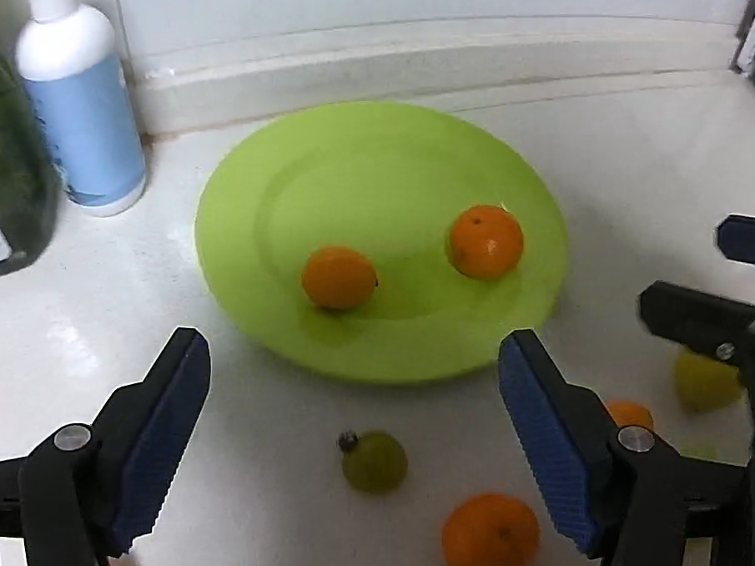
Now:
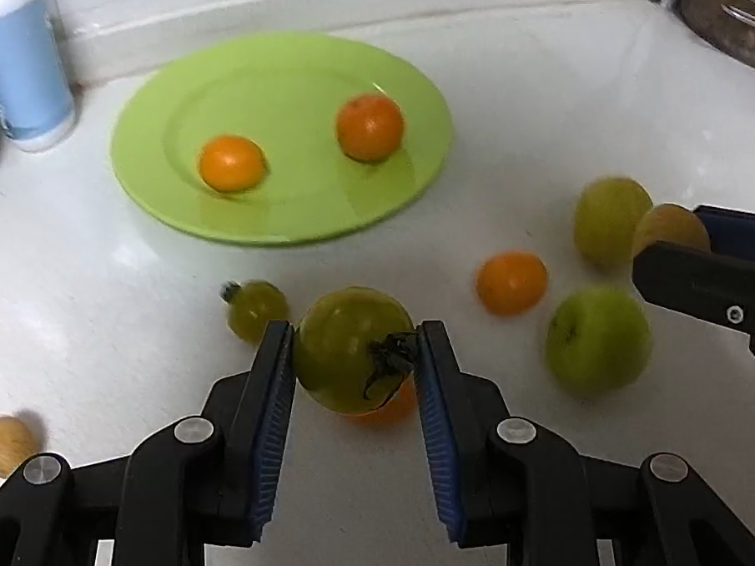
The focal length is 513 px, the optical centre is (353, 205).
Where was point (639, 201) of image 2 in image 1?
hidden
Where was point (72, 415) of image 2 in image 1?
[165, 550]
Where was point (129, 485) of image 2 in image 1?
on the gripper
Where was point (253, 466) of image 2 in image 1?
on the gripper
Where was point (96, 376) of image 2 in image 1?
[191, 512]
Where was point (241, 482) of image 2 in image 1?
on the gripper
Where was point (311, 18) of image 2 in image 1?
[407, 80]
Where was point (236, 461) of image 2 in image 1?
on the gripper
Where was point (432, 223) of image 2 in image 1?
hidden
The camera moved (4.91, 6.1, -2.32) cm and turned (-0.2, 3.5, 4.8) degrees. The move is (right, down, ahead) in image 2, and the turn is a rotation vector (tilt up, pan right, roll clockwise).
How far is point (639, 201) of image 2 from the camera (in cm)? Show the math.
Match in image 1: hidden, so can't triangulate
Depth ≈ 24.1 cm
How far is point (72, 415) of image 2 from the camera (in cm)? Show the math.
Match in image 1: (165, 550)
Lens distortion: too large to triangulate
Depth ≈ 19.5 cm
